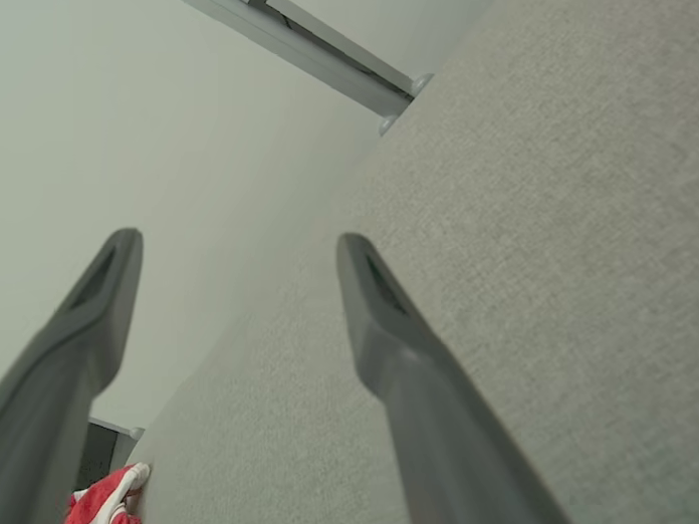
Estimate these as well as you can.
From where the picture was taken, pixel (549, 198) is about 227 mm away.
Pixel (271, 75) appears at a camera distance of 636 mm.
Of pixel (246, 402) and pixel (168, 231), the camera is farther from pixel (168, 231).
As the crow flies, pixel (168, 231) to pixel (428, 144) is 572 mm.
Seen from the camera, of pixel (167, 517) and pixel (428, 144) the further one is pixel (167, 517).
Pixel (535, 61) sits 276 mm from the camera.
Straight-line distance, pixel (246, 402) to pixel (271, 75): 439 mm.
